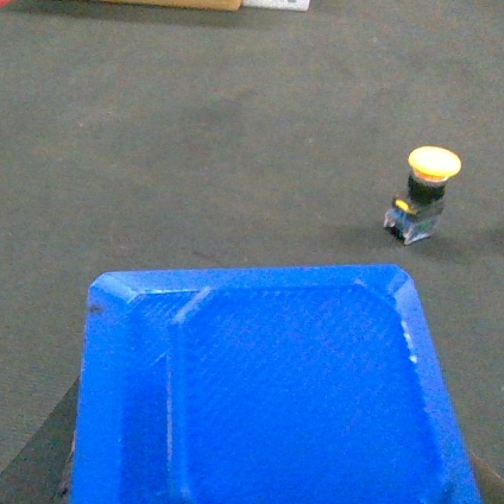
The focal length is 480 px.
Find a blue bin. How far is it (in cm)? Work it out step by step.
Location: (258, 399)
Opposite edges: (80, 399), (448, 399)
Apparent size = 448 - 80 = 368 px
Actual size: about 4.8 cm
Depth = focal length * actual size / apparent size = 480 * 4.8 / 368 = 6.3 cm
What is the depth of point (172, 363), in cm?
6.2
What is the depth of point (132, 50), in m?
0.828
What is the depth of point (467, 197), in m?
0.497
